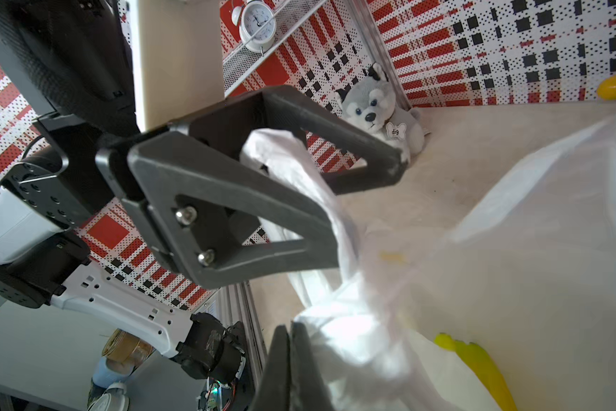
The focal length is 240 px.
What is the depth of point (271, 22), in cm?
51.7
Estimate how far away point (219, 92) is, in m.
0.13
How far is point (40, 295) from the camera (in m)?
0.32
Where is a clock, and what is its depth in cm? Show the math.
Pixel: (254, 20)
Endpoints: (240, 35), (272, 18)
Size in the image = sqrt((272 - 240)^2 + (35 - 18)^2) = 36 px
Physical size ≈ 7.8 cm
Depth = focal length * physical size / size in the image = 240 * 7.8 / 36 = 52.0 cm
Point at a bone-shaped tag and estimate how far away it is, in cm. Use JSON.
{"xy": [395, 130], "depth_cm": 54.1}
